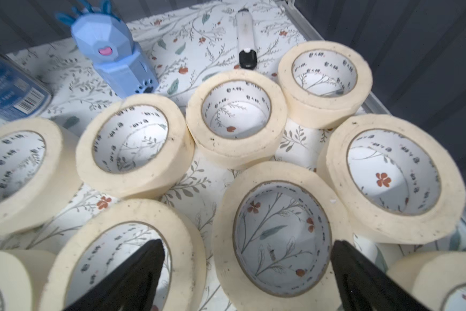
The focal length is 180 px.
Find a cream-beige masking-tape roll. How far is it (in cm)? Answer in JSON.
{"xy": [281, 219], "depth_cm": 18.6}
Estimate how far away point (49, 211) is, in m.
0.190
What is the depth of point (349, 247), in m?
0.083
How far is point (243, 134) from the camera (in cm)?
23.5
